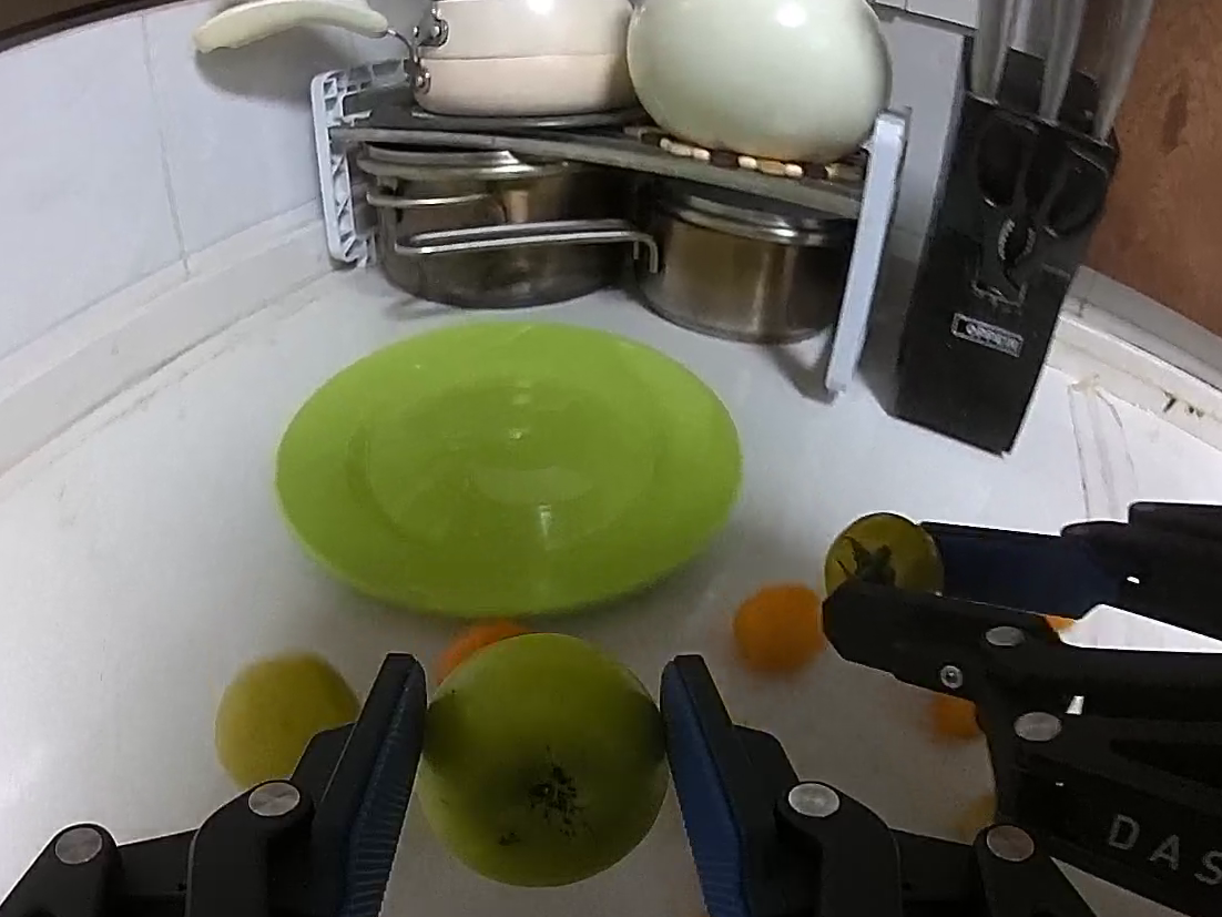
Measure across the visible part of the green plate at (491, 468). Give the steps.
Real span ~ 21.4 cm
Opposite edges: (278, 480), (739, 456)
Span in pixels = sqrt((739 - 278)**2 + (480 - 456)**2) = 462 px
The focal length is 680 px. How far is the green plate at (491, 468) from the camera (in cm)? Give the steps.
Distance from the camera = focal length * real span / span in pixels = 680 * 21.4 / 462 = 31.5 cm
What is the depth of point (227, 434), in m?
0.360
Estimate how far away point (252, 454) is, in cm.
34.5
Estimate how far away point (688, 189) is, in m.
0.395
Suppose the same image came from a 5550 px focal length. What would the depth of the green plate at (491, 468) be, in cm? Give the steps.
Distance from the camera = focal length * real span / span in pixels = 5550 * 21.4 / 462 = 257.1 cm
